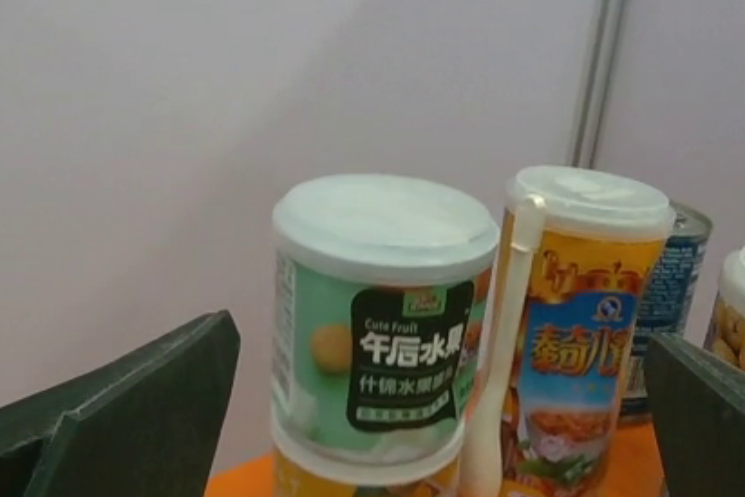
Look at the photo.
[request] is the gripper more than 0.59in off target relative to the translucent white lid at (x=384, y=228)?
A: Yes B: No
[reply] A
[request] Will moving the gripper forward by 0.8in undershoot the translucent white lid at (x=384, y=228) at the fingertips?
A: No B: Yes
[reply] B
